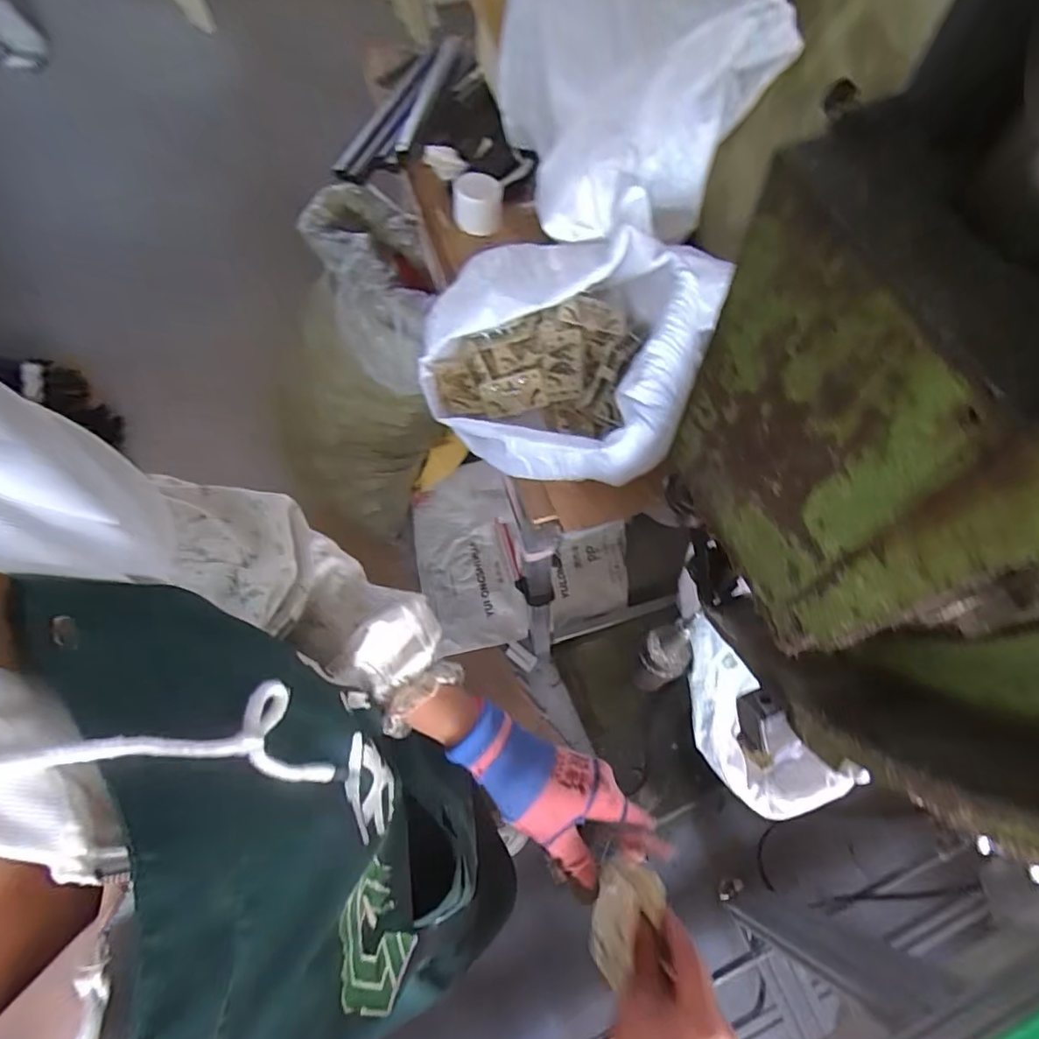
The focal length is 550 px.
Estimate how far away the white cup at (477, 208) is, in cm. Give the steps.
Endpoints: (477, 172), (477, 237)
Physical size ≈ 9.5 cm
Size in pixels = 237 - 172 = 65 px
Distance from the camera = focal length · physical size / size in pixels = 550 · 9.5 / 65 = 80.4 cm
